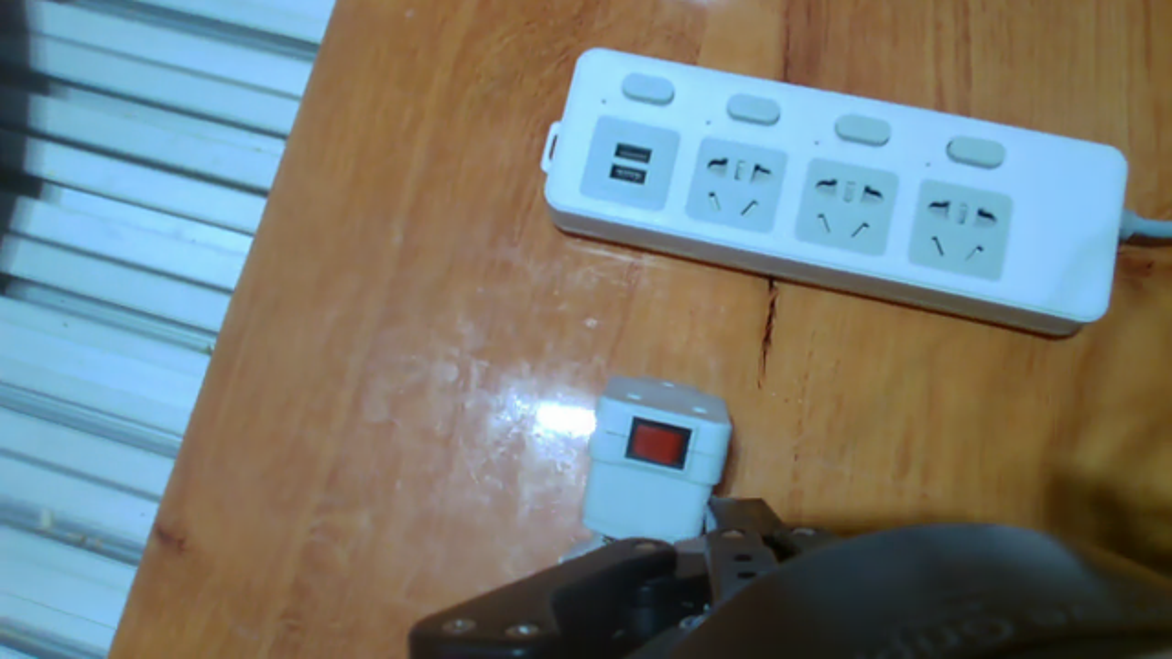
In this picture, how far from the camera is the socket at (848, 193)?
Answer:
approximately 31.5 cm
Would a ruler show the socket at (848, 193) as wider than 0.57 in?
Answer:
yes
